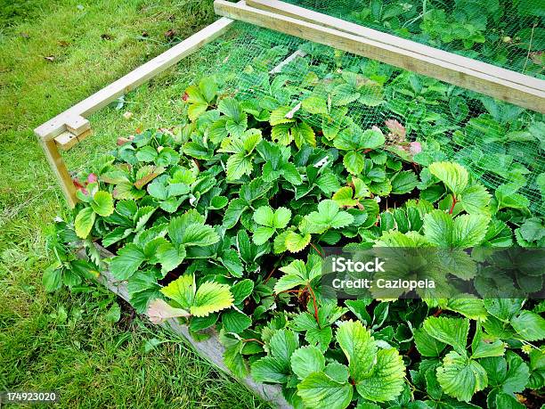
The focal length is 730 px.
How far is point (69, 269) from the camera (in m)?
1.50
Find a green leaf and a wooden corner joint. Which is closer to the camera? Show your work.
Green leaf: at (357, 347), depth: about 113.6 cm
Wooden corner joint: at (73, 132), depth: about 139.6 cm
Compare the depths: 113.6 < 139.6
Closer: green leaf
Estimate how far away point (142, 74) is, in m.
1.52
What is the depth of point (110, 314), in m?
1.51
